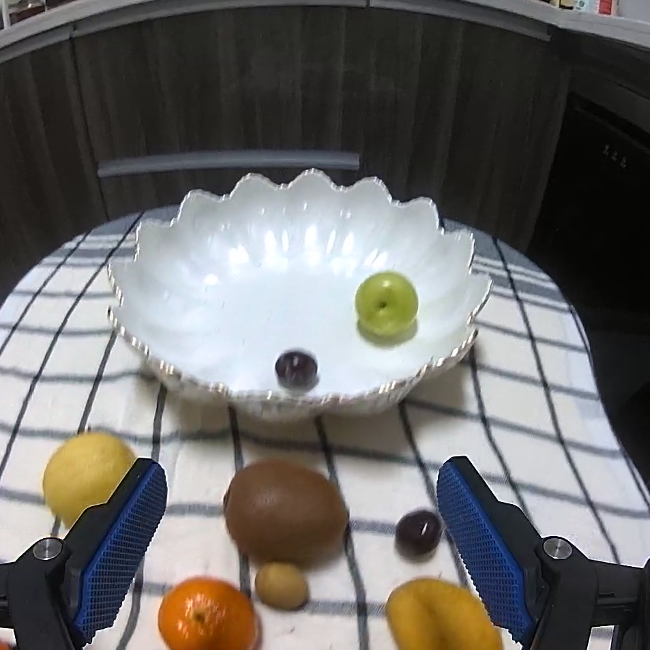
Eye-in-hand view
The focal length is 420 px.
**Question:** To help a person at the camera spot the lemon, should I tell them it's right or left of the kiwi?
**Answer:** left

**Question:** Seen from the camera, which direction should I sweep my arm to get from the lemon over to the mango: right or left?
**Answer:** right

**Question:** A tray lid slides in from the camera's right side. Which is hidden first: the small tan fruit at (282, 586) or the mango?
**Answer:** the mango

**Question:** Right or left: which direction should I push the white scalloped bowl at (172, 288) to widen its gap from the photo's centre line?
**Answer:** left

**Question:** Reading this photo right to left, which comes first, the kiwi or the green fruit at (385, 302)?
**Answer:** the green fruit

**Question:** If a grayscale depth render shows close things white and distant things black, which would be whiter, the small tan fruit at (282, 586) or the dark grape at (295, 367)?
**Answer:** the small tan fruit

